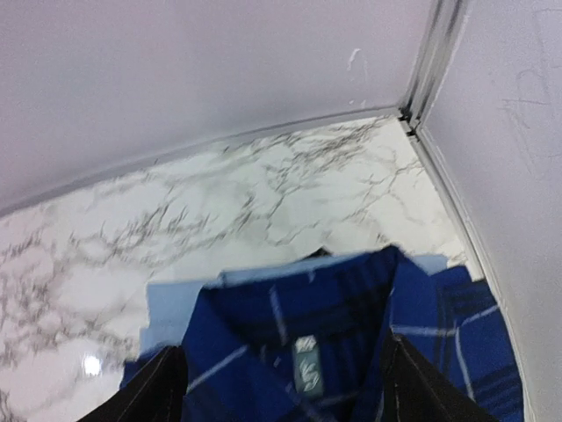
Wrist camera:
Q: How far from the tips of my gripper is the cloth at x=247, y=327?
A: 0.090 metres
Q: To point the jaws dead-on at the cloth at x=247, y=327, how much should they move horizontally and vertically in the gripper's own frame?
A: 0.017 metres left; 0.057 metres down
